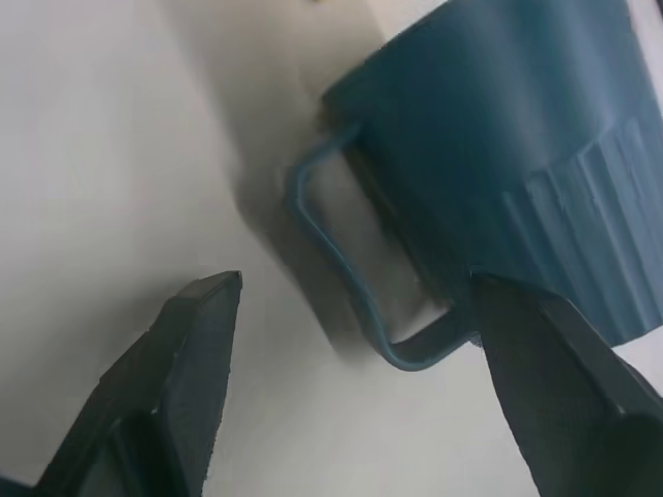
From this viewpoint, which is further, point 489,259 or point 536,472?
point 489,259

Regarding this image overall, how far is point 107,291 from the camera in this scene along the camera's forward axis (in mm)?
92

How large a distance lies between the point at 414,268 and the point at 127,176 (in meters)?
0.09

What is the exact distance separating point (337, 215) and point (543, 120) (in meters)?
0.06

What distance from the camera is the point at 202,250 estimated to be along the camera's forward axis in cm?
10.4

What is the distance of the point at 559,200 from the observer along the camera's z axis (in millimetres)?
98

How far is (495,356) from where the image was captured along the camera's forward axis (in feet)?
0.29

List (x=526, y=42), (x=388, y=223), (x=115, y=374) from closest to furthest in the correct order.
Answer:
1. (x=115, y=374)
2. (x=526, y=42)
3. (x=388, y=223)

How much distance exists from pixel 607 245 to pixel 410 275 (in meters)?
0.06

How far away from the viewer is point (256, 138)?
0.12 meters

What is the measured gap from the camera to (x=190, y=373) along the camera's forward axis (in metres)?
0.07

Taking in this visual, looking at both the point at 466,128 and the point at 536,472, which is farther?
the point at 466,128

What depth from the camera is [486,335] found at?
0.09 m

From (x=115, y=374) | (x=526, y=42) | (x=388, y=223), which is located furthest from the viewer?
(x=388, y=223)

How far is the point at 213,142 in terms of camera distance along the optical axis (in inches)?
4.26

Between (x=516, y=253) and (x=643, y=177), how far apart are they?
1.45 inches

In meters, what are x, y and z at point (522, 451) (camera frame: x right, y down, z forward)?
(0.036, 0.038, 0.075)

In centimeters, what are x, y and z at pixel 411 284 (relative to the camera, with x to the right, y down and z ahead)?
(2.8, 1.2, 14.0)

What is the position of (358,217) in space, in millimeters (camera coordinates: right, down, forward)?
(9, -10, 132)

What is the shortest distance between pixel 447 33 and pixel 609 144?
0.155ft

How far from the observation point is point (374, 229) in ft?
0.44

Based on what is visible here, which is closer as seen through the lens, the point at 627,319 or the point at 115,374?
the point at 115,374
